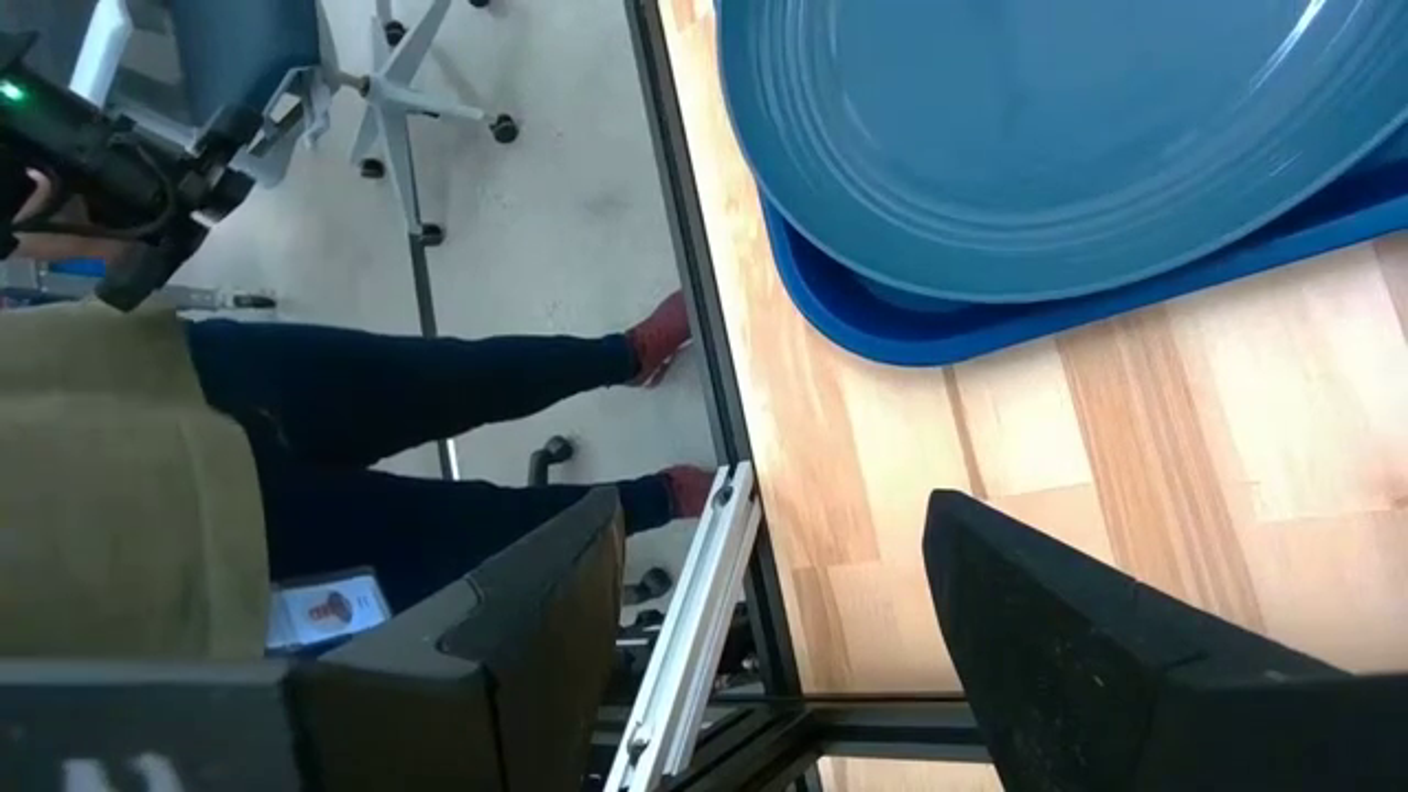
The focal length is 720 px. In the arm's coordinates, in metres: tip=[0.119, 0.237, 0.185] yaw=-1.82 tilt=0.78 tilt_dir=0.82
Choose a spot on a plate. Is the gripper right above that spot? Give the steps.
Plate: pixel (1015, 150)
Going straight down, the gripper lands at: (1099, 449)
Offset right in the picture ≈ -0.028 m
Offset up in the picture ≈ 0.111 m
Picture right, in the arm's axes = (cos(yaw), sin(yaw)) = (cos(-1.82), sin(-1.82)) = (-0.247, -0.969)
Picture up, in the arm's axes = (-sin(yaw), cos(yaw)) = (0.969, -0.247)
Move = offset right × picture right + offset up × picture up = -0.028 × (-0.247, -0.969) + 0.111 × (0.969, -0.247) = (0.114, 0.000) m
Target = tip + move = (0.119, 0.237) + (0.114, 0.000) = (0.233, 0.237) m
Distance to move = √(0.114² + 0.000²) = 0.114 m
Lined up (within 0.02 m)? 0.114 ≥ 0.02, so no
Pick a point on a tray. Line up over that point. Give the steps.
Tray: pixel (903, 328)
Going straight down, the gripper lands at: (1099, 449)
Offset right in the picture ≈ -0.069 m
Offset up in the picture ≈ 0.045 m
Picture right, in the arm's axes = (cos(yaw), sin(yaw)) = (cos(-1.82), sin(-1.82)) = (-0.247, -0.969)
Picture up, in the arm's axes = (-sin(yaw), cos(yaw)) = (0.969, -0.247)
Move = offset right × picture right + offset up × picture up = -0.069 × (-0.247, -0.969) + 0.045 × (0.969, -0.247) = (0.061, 0.056) m
Target = tip + move = (0.119, 0.237) + (0.061, 0.056) = (0.180, 0.293) m
Distance to move = √(0.061² + 0.056²) = 0.083 m
Lined up before the move (within 0.02 m)? 0.083 ≥ 0.02, so no
